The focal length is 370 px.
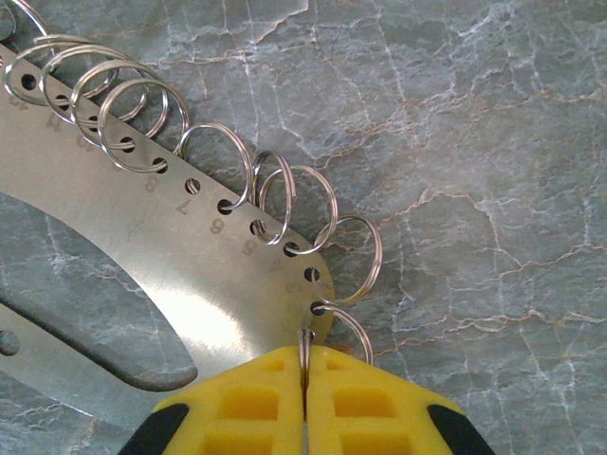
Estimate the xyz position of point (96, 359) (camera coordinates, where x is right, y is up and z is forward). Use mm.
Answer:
(-62, -40, 108)

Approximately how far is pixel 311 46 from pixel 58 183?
7.8 centimetres

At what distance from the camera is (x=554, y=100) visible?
9.3 centimetres

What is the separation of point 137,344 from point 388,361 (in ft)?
0.237

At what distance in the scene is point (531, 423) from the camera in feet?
0.343

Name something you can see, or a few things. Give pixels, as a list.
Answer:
- keyring (186, 150)
- small ring (350, 316)

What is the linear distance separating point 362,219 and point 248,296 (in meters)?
0.037

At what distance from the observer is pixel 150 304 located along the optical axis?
0.105m

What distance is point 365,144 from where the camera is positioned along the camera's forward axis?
97mm

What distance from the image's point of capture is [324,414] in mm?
61

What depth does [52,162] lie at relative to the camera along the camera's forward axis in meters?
0.101

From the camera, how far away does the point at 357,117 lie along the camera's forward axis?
96 mm

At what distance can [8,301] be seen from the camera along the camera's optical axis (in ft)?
0.351

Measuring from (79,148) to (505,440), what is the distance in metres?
0.145

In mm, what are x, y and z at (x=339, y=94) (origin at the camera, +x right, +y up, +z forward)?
(8, 34, 95)
